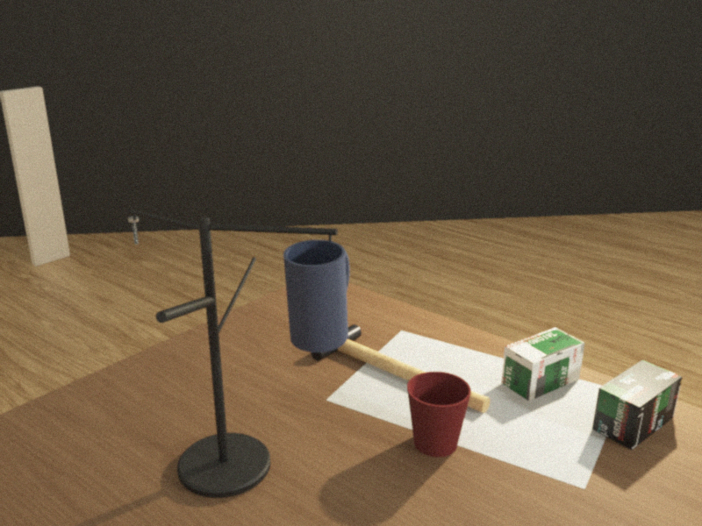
camera-to-spot at pixel (325, 337) distance: 78.6 cm
extra camera distance the box located at (636, 403) compared to the mug located at (317, 294): 23.7 cm
farther item, the spot at pixel (413, 363) vs the cup located at (437, 420): the spot at pixel (413, 363)
distance the box located at (636, 403) to the mug located at (317, 294): 52.6 cm
depth reading for the spot at pixel (16, 411): 110.3 cm
the spot at pixel (331, 330) distance to camera: 78.5 cm
